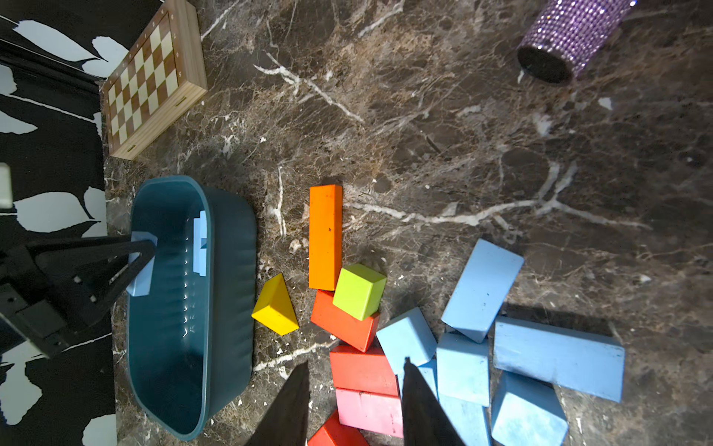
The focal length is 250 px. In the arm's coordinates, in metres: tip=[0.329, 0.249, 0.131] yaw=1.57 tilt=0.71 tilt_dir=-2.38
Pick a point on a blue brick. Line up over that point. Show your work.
Blue brick: at (464, 374)
Spot straight below the gripper: (430, 303)
Offset right in the image ~ 0.028 m
Offset up in the image ~ -0.032 m
Image right, in the arm's axes = (cos(yaw), sin(yaw)) = (cos(1.57), sin(1.57)) = (0.001, 1.000)
Image up, in the arm's axes = (-sin(yaw), cos(yaw)) = (-1.000, 0.001)
Move = offset right * image right + offset up * image up = 0.028 * (0.001, 1.000) + (-0.032) * (-1.000, 0.001) = (0.032, 0.028) m
Goal = tip + move = (0.329, 0.249) + (0.032, 0.028) = (0.361, 0.277) m
Length of the move = sqrt(0.032**2 + 0.028**2) = 0.043 m
Lined up already (within 0.02 m)? 0.043 >= 0.02, so no
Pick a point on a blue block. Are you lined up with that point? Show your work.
Blue block: at (494, 265)
Spot straight below the gripper: (430, 303)
Offset right in the image ~ 0.044 m
Offset up in the image ~ 0.032 m
Image right, in the arm's axes = (cos(yaw), sin(yaw)) = (cos(1.57), sin(1.57)) = (0.001, 1.000)
Image up, in the arm's axes = (-sin(yaw), cos(yaw)) = (-1.000, 0.001)
Move = offset right * image right + offset up * image up = 0.044 * (0.001, 1.000) + 0.032 * (-1.000, 0.001) = (-0.032, 0.044) m
Goal = tip + move = (0.329, 0.249) + (-0.032, 0.044) = (0.297, 0.293) m
Length of the move = sqrt((-0.032)**2 + 0.044**2) = 0.054 m
Lined up (within 0.02 m)? 0.054 >= 0.02, so no
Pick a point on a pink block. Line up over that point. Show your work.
Pink block: at (367, 411)
Spot straight below the gripper: (430, 303)
Offset right in the image ~ -0.047 m
Offset up in the image ~ -0.085 m
Image right, in the arm's axes = (cos(yaw), sin(yaw)) = (cos(1.57), sin(1.57)) = (0.001, 1.000)
Image up, in the arm's axes = (-sin(yaw), cos(yaw)) = (-1.000, 0.001)
Move = offset right * image right + offset up * image up = -0.047 * (0.001, 1.000) + (-0.085) * (-1.000, 0.001) = (0.085, -0.047) m
Goal = tip + move = (0.329, 0.249) + (0.085, -0.047) = (0.414, 0.202) m
Length of the move = sqrt(0.085**2 + (-0.047)**2) = 0.097 m
Lined up already (within 0.02 m)? 0.097 >= 0.02, so no
